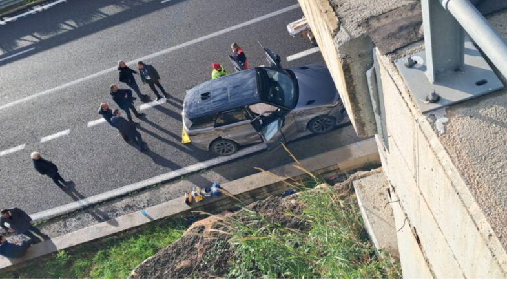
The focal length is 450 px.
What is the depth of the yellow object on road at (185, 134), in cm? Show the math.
Edges: (183, 127), (186, 143)
Real size ≈ 36.1 cm
Apparent size = √((186 − 183)² + (143 − 127)²) = 16 px
Distance from the camera = focal length × real size / apparent size = 450 × 36.1 / 16 = 1015.3 cm
